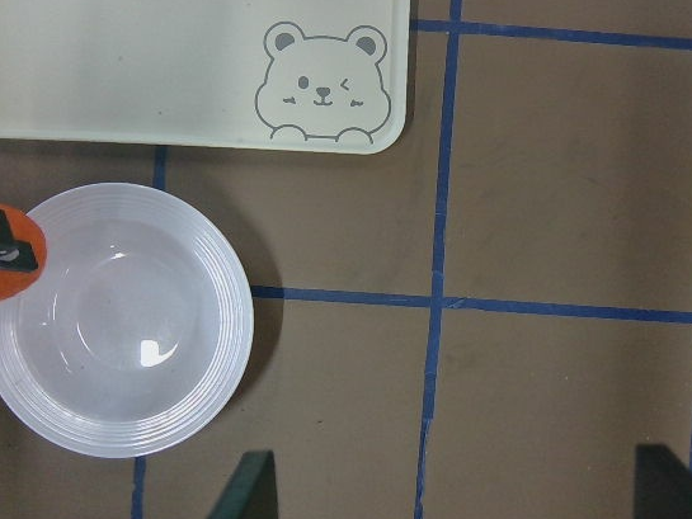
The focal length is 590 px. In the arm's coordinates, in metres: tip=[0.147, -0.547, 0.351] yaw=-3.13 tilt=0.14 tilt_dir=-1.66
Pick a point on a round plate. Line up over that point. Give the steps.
Round plate: at (123, 347)
Where the gripper would land: (417, 334)
Error right in the picture ~ -0.253 m
Error up in the picture ~ -0.006 m
Picture right, in the arm's axes = (cos(yaw), sin(yaw)) = (cos(-3.13), sin(-3.13)) = (-1.000, -0.012)
Picture up, in the arm's axes = (-sin(yaw), cos(yaw)) = (0.012, -1.000)
Move = error right * picture right + error up * picture up = -0.253 * (-1.000, -0.012) + (-0.006) * (0.012, -1.000) = (0.253, 0.009) m
New position = tip + move = (0.147, -0.547) + (0.253, 0.009) = (0.400, -0.538) m
Length of the move = sqrt(0.253**2 + 0.009**2) = 0.253 m
Lined up before the move (within 0.02 m)? 0.253 >= 0.02, so no
